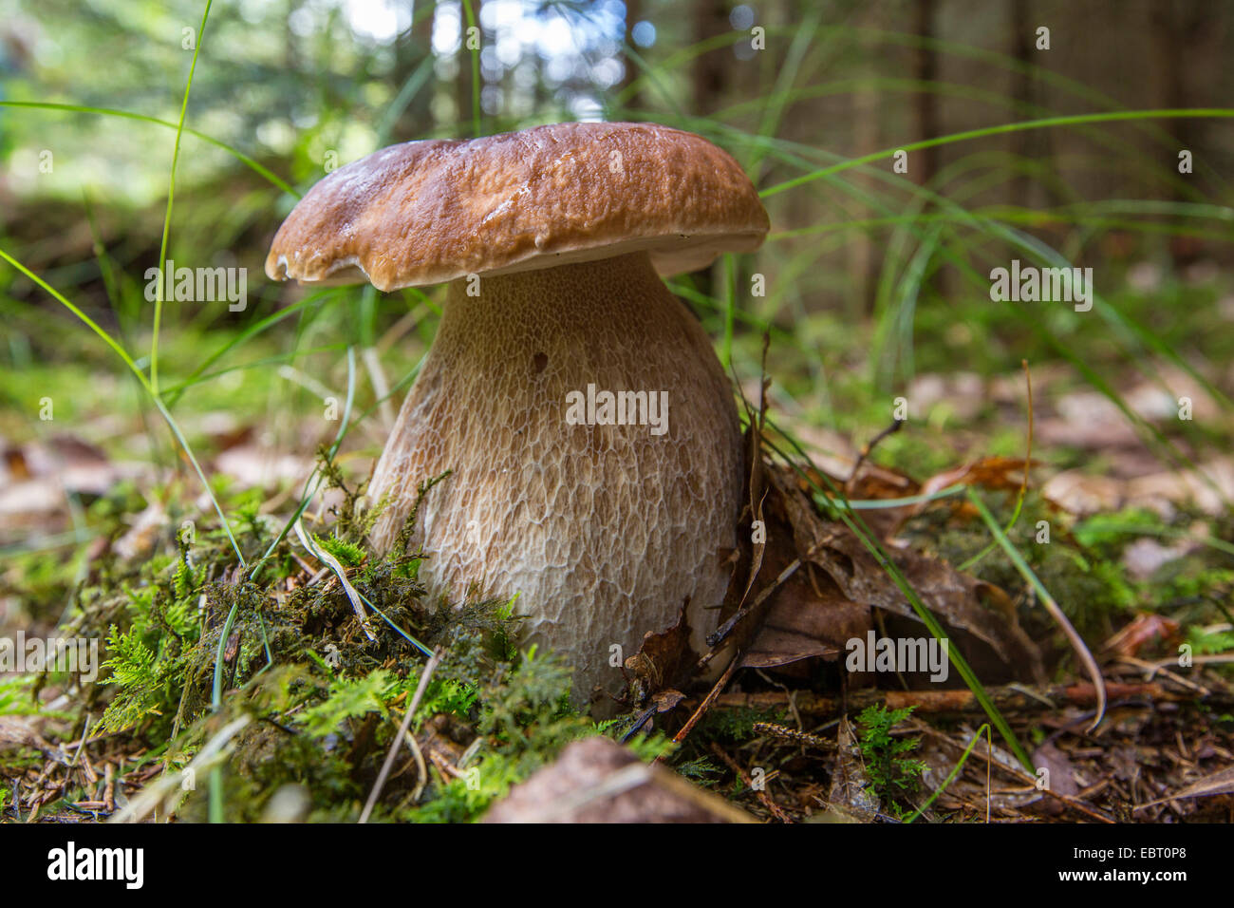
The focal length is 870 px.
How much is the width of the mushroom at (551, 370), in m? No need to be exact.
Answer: 0.11m.
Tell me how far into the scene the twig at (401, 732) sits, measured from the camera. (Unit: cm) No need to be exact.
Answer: 18cm.
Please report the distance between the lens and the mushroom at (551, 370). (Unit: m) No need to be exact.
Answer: 0.24m.
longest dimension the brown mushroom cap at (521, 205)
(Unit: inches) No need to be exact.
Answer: 4in.
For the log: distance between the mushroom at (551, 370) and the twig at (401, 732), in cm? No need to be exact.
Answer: 10cm.
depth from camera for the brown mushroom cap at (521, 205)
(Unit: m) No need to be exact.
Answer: 0.19m.
